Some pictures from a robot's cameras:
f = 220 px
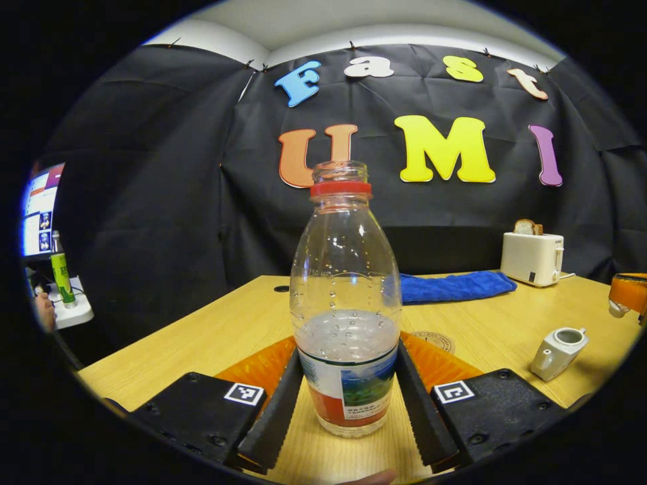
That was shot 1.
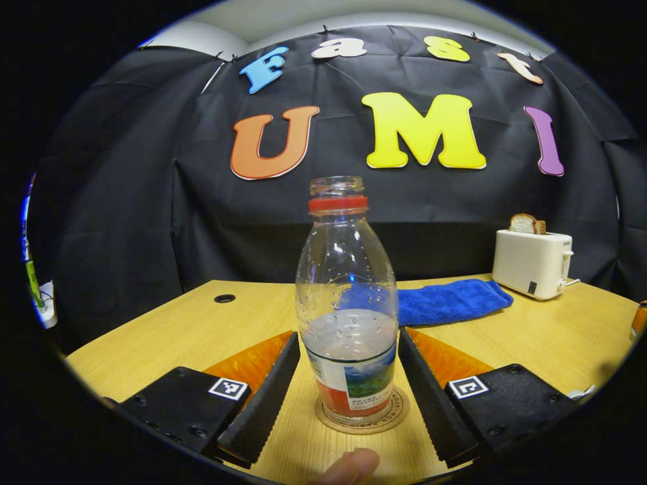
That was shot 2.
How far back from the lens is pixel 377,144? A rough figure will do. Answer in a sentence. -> Pixel 377,144 sits 49 centimeters from the camera.
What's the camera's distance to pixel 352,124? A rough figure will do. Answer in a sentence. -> The z-distance from the camera to pixel 352,124 is 50 centimeters.
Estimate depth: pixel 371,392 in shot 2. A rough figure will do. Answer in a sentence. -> Looking through the camera, pixel 371,392 in shot 2 is about 10 centimeters away.
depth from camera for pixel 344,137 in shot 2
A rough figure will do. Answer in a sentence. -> In camera coordinates, pixel 344,137 in shot 2 has a depth of 51 centimeters.
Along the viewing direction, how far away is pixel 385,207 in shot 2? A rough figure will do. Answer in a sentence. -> The estimated depth of pixel 385,207 in shot 2 from the camera is 49 centimeters.
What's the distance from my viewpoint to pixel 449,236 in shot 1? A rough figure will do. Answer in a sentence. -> Judging by eye, pixel 449,236 in shot 1 is 57 centimeters from the camera.
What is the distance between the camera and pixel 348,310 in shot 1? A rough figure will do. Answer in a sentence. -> From the lens, pixel 348,310 in shot 1 is about 9 centimeters away.
